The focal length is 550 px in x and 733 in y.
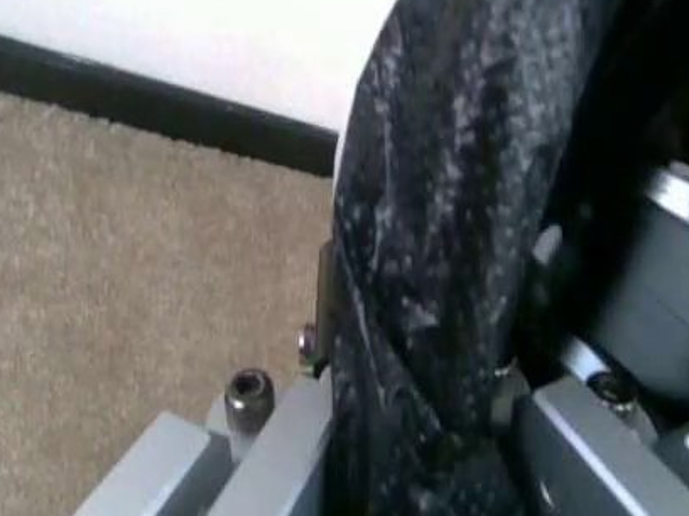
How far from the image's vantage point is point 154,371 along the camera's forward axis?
46.2 cm

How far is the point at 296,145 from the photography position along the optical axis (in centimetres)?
57.5

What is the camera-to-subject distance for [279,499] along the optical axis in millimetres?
73

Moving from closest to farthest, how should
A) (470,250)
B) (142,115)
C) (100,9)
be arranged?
(470,250)
(100,9)
(142,115)

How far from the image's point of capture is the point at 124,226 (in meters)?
0.492

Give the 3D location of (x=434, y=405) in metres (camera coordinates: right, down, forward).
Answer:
(0.013, 0.015, 0.077)

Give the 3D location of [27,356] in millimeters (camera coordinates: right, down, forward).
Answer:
(-244, 57, 421)

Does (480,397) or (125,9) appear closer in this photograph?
(480,397)

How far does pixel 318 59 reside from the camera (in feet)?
1.620

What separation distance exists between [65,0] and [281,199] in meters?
0.245

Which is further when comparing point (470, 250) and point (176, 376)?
point (176, 376)

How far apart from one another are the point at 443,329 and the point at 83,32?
18.32 inches

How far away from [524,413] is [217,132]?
0.498 m

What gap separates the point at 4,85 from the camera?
0.473 meters

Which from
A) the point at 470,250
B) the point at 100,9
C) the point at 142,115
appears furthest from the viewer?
the point at 142,115

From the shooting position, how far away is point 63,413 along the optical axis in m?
0.420

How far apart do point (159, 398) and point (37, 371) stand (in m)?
0.093

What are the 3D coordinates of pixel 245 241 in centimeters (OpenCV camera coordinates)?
(-9.8, -1.2, 54.3)

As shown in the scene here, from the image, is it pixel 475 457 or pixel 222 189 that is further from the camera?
pixel 222 189

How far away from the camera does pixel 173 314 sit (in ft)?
1.594

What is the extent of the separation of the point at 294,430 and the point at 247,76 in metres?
0.454

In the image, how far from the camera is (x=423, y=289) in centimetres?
7.6
